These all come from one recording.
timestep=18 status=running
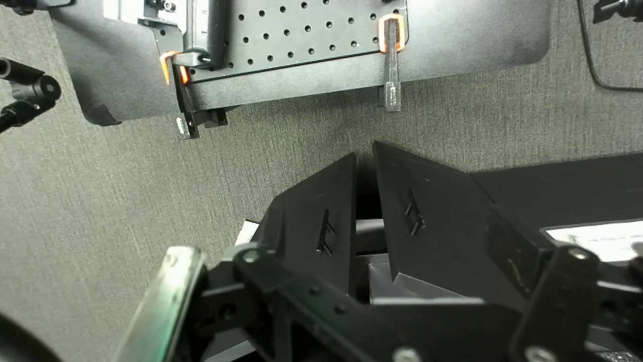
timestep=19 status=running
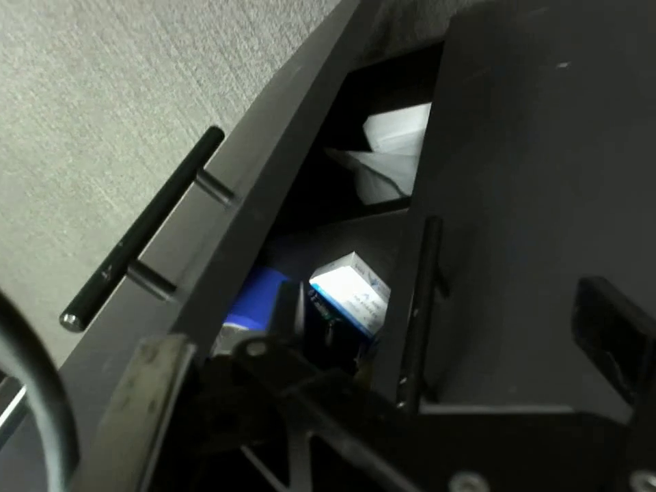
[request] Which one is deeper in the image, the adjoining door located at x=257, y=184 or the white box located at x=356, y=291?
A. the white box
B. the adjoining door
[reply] A
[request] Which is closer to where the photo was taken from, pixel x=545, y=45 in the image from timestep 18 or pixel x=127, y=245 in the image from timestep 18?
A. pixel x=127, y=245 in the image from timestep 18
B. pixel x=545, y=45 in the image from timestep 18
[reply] B
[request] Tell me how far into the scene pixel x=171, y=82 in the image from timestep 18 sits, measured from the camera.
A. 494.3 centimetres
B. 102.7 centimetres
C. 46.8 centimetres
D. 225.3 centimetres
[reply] C
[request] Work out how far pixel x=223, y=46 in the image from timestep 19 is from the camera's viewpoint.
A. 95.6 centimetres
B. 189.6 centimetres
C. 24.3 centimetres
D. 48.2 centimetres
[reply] A
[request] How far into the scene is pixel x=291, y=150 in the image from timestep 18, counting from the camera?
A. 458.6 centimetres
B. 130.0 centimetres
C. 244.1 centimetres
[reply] B
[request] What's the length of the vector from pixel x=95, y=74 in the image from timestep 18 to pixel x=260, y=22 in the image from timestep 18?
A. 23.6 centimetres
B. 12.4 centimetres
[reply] A
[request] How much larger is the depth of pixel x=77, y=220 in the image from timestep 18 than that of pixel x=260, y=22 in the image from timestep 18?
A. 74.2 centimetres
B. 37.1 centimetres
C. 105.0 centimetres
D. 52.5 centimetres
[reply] C
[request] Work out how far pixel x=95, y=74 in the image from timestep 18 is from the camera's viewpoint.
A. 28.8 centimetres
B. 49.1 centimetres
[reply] B
